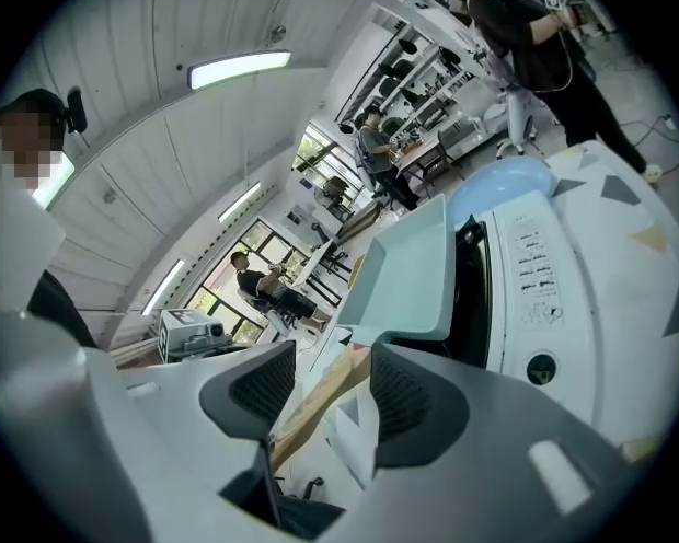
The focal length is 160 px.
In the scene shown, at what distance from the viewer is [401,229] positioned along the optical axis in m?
0.28

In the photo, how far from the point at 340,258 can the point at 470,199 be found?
3.87m

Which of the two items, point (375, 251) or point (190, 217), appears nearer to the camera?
point (375, 251)

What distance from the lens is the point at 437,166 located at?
1800 mm

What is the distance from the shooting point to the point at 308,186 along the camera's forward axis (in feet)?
16.38

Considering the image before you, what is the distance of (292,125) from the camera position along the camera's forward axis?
9.453 feet

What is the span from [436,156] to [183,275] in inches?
226.33

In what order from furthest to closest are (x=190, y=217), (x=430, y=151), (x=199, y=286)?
1. (x=199, y=286)
2. (x=190, y=217)
3. (x=430, y=151)

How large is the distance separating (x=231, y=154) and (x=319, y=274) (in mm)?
3201

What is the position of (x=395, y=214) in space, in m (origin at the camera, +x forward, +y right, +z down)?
(2.935, 1.066, -1.077)

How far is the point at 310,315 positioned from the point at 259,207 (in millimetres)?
3959

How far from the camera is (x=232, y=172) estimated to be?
8.190 feet

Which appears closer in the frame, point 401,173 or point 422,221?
point 422,221

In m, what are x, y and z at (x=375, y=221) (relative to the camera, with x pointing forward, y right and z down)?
(3.662, 0.819, -1.140)

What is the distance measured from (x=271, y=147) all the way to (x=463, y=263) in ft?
13.82

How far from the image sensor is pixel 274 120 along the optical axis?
2.26 meters

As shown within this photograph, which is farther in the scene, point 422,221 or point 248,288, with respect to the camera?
point 248,288

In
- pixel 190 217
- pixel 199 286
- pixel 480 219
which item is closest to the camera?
pixel 480 219

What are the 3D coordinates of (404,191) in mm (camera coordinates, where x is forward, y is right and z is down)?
(2058, 901, -1101)

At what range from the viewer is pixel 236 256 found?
188.6 centimetres

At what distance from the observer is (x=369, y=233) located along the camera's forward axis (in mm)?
3486

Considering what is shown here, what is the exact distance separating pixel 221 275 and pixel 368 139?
4814 mm

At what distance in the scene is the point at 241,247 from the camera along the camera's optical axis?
14.592 feet
